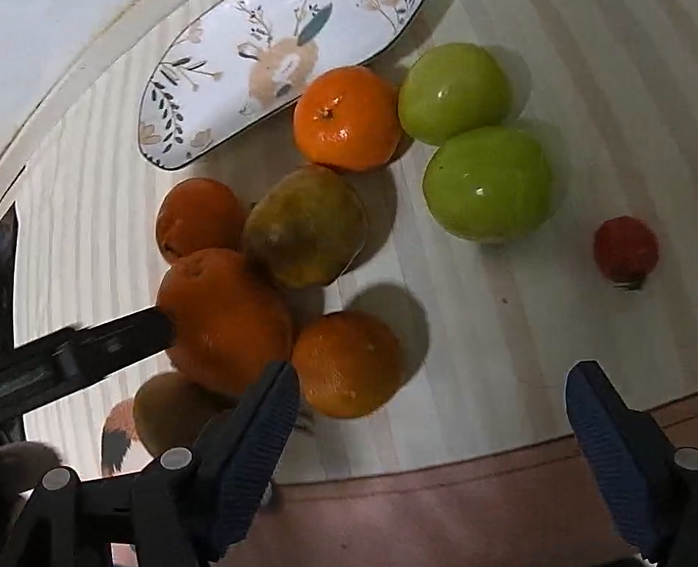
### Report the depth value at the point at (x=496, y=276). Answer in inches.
Maybe 9 inches.

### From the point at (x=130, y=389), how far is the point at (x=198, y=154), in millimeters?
Roughly 213 millimeters in a straight line.

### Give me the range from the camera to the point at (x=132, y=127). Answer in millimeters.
Approximately 424 millimeters.

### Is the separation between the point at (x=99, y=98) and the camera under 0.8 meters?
yep

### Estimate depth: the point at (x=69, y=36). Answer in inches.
About 17 inches.

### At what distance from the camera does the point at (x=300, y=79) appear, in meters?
Estimated at 0.30 meters.

